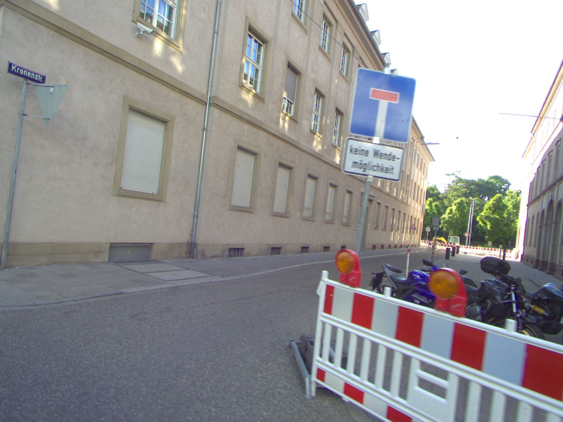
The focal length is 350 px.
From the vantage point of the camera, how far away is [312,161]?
17.6m

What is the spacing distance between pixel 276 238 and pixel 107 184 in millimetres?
8035

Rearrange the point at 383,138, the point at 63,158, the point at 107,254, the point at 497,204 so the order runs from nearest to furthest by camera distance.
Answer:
the point at 383,138
the point at 63,158
the point at 107,254
the point at 497,204

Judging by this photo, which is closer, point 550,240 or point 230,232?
point 230,232

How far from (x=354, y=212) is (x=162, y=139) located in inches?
653

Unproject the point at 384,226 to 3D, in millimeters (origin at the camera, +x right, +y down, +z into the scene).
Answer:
(9447, 1413, 32306)

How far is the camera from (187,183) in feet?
34.9

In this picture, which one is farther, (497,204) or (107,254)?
(497,204)

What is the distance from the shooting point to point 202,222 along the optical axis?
10985 millimetres

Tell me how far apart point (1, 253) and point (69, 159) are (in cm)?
225

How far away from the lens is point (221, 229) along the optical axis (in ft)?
38.8

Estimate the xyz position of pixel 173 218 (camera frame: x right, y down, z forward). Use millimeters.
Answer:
(-3231, 233, 10265)

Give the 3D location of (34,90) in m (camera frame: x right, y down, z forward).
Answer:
(-4.94, -2.31, 6.85)

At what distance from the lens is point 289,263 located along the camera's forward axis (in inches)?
522

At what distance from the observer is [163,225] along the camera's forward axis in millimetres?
9932

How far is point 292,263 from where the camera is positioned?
536 inches

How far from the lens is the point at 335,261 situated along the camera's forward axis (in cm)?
1670

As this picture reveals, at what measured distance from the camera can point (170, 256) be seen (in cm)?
1023

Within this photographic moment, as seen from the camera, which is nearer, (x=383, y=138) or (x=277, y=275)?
(x=383, y=138)

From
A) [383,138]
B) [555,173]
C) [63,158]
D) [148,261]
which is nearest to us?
[383,138]

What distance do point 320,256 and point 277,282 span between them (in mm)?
8902

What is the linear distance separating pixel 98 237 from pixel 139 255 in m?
1.47

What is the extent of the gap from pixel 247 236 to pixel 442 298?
917 centimetres
